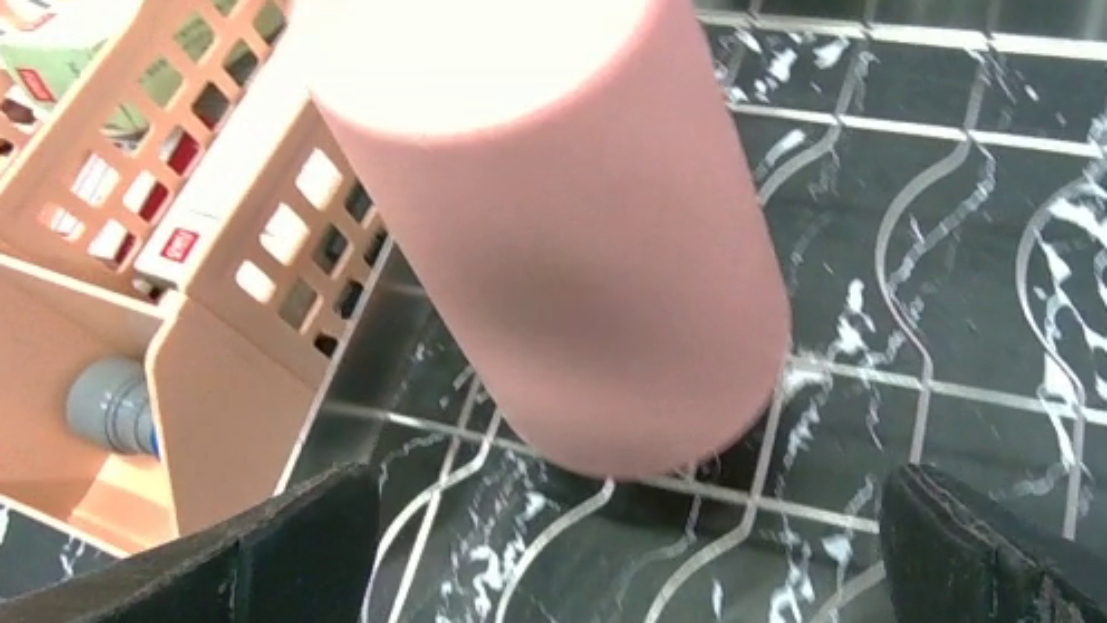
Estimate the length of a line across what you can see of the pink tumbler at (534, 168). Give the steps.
Real size ≈ 6.2 cm
Edges: (387, 224), (721, 98)
Size in the image = √((721 - 387)² + (224 - 98)²) = 357 px
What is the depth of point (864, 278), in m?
0.300
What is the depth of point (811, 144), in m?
0.326
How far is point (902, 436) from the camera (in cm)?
27.6
